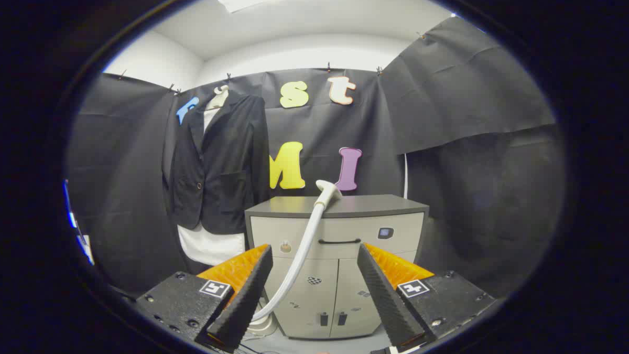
Operator: Which of the dark blazer at [219, 162] and the spot at pixel [411, 172] is the camera farther from?
Robot: The spot at pixel [411, 172].
Operator: which one closer to camera, the white shirt at [209, 246] or the spot at pixel [281, 158]?
Robot: The white shirt at [209, 246].
Operator: What's the camera depth reading for the spot at pixel [340, 109]? Answer in metres.
Robot: 1.064 metres.
